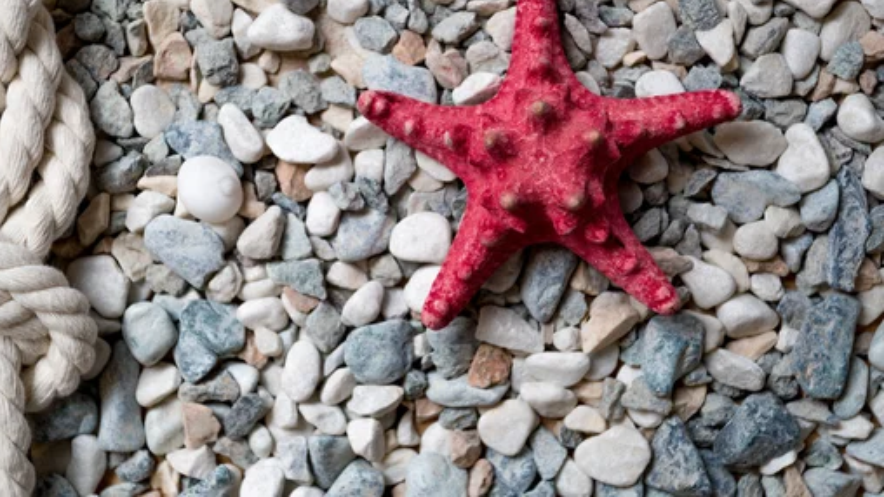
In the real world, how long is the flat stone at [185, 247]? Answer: About 2.2 centimetres.
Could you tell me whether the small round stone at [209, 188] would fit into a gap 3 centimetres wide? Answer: Yep
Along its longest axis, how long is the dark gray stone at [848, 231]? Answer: around 3.2 centimetres
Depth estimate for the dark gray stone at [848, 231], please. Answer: It's roughly 41.3 centimetres from the lens.
